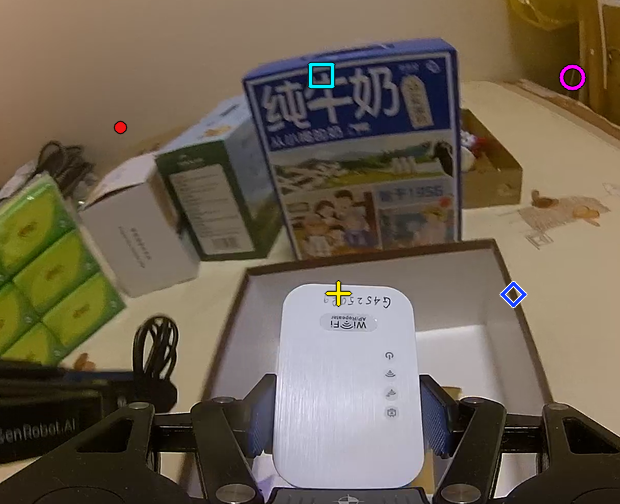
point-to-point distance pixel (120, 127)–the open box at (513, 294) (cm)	125.4
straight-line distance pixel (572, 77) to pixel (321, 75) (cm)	119.5
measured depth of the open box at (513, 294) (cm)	27.9
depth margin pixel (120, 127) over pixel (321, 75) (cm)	75.5
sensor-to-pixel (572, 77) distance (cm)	102.4
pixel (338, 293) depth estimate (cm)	14.9
